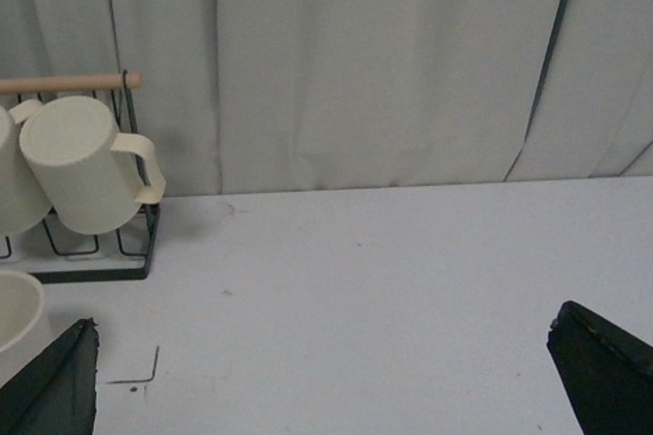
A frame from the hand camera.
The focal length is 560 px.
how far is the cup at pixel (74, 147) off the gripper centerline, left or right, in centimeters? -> 15 cm to the left.
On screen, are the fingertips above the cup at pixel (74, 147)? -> No.
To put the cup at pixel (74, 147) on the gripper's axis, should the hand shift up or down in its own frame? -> Down.
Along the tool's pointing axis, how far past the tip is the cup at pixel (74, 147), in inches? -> Roughly 12 in.
